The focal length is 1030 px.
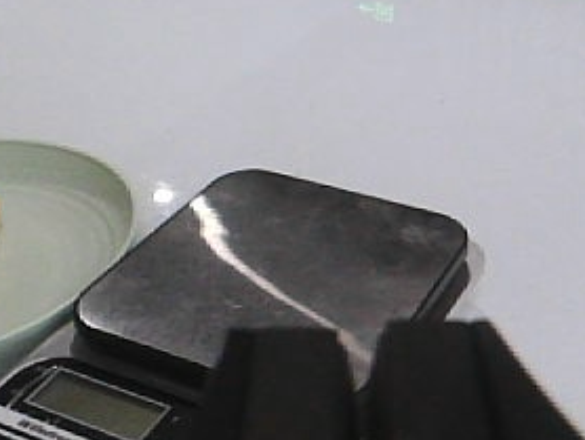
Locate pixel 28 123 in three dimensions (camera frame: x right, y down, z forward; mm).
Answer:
(-172, -64, 683)

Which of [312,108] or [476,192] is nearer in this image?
[476,192]

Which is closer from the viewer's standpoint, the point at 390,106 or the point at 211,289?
the point at 211,289

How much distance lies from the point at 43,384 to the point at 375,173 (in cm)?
25.1

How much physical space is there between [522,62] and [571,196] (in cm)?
18.9

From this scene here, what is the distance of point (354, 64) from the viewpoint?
2.436 feet

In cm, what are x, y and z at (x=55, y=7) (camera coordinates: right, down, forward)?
(-19.9, -17.8, 86.7)

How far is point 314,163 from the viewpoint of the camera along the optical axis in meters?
0.620

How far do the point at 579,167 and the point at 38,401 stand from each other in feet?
1.116

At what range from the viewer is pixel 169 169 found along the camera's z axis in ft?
2.032

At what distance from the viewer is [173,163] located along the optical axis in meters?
0.627

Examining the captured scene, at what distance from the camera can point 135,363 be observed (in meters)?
0.429

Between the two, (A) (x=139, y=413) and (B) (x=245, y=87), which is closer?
(A) (x=139, y=413)

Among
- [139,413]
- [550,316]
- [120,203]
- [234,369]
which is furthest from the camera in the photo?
[120,203]

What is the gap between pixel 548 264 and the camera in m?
0.522

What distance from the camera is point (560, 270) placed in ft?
1.695

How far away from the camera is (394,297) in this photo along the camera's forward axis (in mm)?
440

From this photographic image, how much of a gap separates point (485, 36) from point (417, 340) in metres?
0.696

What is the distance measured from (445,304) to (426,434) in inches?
14.10

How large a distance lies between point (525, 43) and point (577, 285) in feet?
1.014

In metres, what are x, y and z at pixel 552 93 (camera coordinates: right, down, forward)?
(0.176, -0.085, 0.690)

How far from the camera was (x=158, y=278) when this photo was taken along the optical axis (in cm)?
45.8

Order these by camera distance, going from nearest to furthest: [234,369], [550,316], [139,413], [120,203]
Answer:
[234,369]
[139,413]
[550,316]
[120,203]
